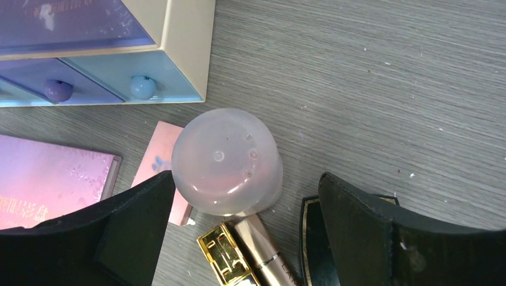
**Where's the blue drawer at [28, 74] relative to the claw, left or right?**
left

**How much more must the gripper move forward for its fingers to be level with the blue drawer at [28, 74]?**
~81 mm

